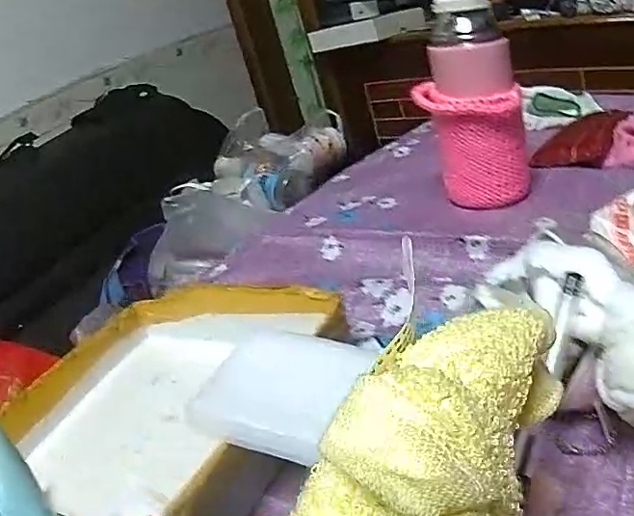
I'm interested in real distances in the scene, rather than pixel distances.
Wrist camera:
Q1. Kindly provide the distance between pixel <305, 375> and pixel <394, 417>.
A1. 0.160 m

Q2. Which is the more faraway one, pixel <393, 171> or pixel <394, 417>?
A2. pixel <393, 171>

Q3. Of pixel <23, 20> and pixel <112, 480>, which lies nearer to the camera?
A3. pixel <112, 480>

